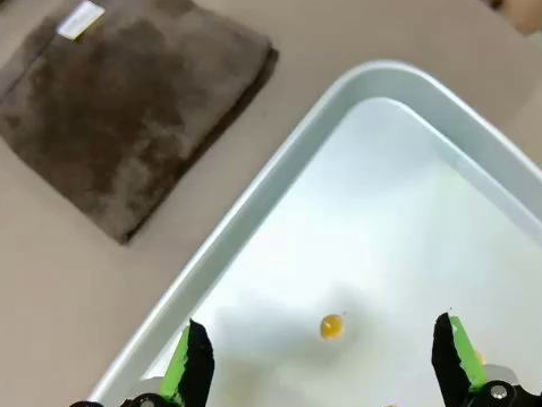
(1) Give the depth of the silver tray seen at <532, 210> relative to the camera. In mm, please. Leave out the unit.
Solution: 260
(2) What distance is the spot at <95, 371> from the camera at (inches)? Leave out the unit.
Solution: 9.2
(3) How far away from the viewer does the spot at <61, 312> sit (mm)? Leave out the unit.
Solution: 238
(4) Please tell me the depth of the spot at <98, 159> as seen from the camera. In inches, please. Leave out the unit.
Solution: 9.6
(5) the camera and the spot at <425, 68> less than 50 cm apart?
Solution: Yes.
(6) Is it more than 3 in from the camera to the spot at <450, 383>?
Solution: Yes.
